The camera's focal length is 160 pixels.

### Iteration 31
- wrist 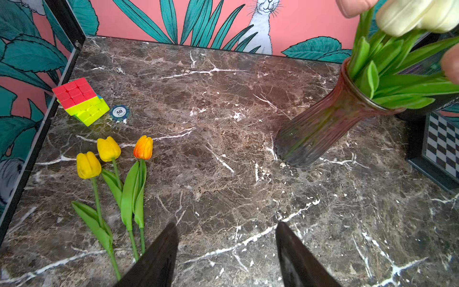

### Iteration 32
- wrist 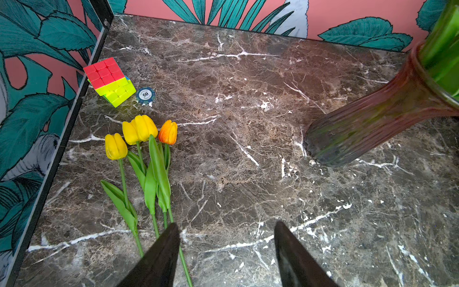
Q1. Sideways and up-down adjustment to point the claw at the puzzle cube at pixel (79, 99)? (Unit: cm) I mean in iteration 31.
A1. left 27.1 centimetres, up 1.5 centimetres

